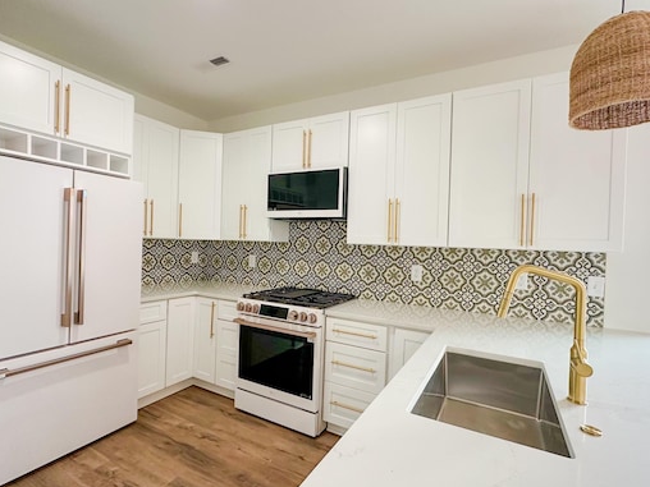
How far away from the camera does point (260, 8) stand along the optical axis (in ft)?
6.48

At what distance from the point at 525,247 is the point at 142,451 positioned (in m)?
2.73

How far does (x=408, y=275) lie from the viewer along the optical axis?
2.79 m

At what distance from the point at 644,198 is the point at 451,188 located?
111cm

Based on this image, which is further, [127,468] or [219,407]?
[219,407]

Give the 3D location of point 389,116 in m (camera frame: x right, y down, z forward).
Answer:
(0.47, -0.92, 2.55)

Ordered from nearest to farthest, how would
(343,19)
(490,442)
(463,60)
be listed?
1. (490,442)
2. (343,19)
3. (463,60)

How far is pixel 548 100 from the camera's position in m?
2.05

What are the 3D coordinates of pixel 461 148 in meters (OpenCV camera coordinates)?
(0.89, -0.62, 2.30)

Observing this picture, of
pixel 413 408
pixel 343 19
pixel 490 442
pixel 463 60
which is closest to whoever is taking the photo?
pixel 490 442

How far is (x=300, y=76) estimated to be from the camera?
2798 millimetres

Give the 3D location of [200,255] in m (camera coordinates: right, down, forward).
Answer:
(-1.38, 0.13, 3.87)

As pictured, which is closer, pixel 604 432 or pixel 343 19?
pixel 604 432

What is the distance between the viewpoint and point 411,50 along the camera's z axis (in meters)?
2.39

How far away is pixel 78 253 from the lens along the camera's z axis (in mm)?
2100

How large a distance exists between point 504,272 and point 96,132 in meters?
2.92

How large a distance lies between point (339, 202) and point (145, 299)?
1691mm

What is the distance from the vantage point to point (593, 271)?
7.27ft

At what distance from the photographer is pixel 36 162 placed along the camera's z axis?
6.38ft

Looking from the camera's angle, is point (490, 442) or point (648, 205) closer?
point (490, 442)

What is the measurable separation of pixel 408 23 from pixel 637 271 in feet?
6.67

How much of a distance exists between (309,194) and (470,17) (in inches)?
61.0

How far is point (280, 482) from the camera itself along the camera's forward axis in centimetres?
202
